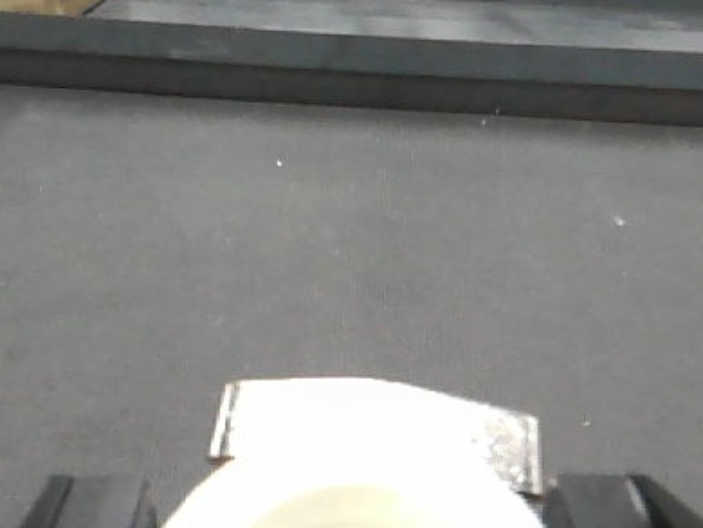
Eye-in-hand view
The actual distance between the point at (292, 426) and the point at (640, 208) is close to 74.0 cm.
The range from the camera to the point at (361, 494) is 10.1 cm.
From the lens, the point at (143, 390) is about 60.5 cm away.
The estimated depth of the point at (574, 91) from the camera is 90.7 cm.
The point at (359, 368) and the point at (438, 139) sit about 33.2 cm from each other.
